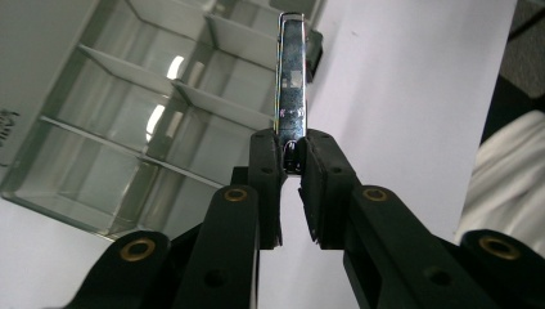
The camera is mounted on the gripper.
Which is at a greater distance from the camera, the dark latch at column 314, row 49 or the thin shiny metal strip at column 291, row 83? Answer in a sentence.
The dark latch is further.
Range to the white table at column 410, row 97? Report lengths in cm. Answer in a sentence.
I'd say 21.9 cm.
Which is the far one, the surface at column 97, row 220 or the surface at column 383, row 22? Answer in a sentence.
I think the surface at column 383, row 22.
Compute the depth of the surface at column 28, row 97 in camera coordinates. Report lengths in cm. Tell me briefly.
19.2 cm or so.
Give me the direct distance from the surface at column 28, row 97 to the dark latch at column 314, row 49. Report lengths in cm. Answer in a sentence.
I get 19.9 cm.
